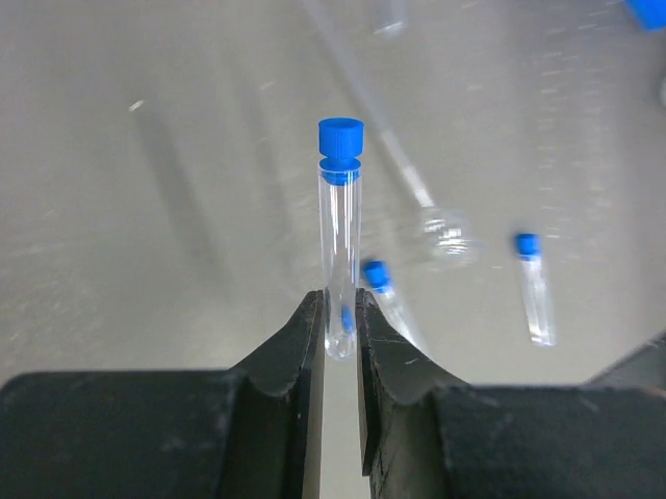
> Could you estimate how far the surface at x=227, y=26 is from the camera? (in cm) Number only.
19.7
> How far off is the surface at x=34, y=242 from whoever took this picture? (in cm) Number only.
17.9
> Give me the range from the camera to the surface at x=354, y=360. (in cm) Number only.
24.6
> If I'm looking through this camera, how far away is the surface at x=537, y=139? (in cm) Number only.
27.9
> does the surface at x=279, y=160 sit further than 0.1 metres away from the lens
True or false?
true
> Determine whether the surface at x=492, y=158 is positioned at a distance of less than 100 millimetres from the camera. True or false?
false
